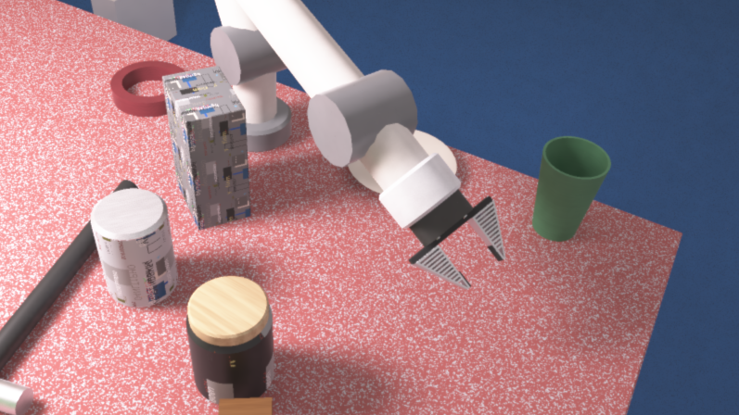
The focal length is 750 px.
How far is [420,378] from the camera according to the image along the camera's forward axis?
75.7 cm

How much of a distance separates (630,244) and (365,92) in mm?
422

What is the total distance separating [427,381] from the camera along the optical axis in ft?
2.479

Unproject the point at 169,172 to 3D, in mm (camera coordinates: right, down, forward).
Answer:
(-255, -44, 958)

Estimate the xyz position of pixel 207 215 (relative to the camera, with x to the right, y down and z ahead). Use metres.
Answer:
(-0.189, 0.009, 0.876)

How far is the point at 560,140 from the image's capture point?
88.6cm

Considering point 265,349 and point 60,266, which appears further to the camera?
point 60,266

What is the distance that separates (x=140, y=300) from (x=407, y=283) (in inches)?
11.40

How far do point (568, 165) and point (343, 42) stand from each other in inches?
65.96

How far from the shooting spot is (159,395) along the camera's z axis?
723mm

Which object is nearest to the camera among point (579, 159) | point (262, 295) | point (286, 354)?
point (262, 295)

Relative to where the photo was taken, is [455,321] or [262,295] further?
[455,321]

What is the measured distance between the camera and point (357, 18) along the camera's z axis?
2.594 m

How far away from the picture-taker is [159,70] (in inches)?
43.05

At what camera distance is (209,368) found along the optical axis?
0.675 m

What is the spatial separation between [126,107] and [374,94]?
476 mm

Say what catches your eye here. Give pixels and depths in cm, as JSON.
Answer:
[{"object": "cup", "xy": [566, 191], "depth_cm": 85.0}, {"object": "box", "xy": [209, 145], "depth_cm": 81.1}, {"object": "jar", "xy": [231, 339], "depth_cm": 64.8}]

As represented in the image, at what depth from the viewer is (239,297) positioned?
2.222 ft
